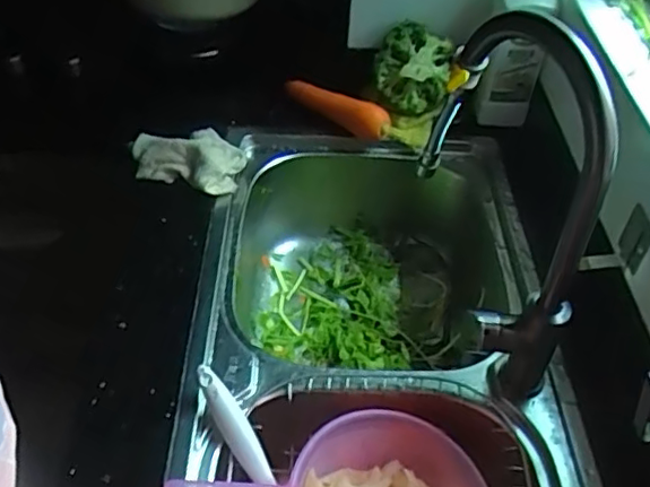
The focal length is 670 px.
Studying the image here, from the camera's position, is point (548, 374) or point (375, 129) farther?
point (375, 129)

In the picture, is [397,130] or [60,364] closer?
[60,364]

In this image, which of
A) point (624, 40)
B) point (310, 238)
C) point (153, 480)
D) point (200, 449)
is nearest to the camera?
point (153, 480)

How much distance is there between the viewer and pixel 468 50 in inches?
25.57

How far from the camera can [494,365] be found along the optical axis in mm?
753

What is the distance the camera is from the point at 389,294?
1030mm

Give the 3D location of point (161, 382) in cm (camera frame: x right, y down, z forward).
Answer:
(-17.2, 14.6, 70.5)

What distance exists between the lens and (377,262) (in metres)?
1.077

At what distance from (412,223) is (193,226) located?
385 millimetres

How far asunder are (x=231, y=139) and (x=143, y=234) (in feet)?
0.780

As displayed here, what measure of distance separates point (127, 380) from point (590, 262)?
1.703 ft

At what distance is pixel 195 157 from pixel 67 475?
18.40 inches

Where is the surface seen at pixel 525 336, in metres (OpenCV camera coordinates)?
(0.202, 0.094, 0.679)

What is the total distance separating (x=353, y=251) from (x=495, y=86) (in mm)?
348

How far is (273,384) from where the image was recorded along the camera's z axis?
0.733 metres

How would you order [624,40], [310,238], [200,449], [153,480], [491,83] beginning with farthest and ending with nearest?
[310,238]
[491,83]
[624,40]
[200,449]
[153,480]

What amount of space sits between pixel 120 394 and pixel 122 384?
0.49 inches

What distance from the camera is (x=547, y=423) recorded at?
0.703 metres

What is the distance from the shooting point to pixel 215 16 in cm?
115.3

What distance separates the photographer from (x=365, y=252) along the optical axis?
1.110 m

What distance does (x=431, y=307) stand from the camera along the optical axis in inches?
40.65

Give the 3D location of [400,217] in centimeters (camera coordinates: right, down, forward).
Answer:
(12.5, -4.3, 110.6)

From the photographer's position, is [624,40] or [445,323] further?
[445,323]
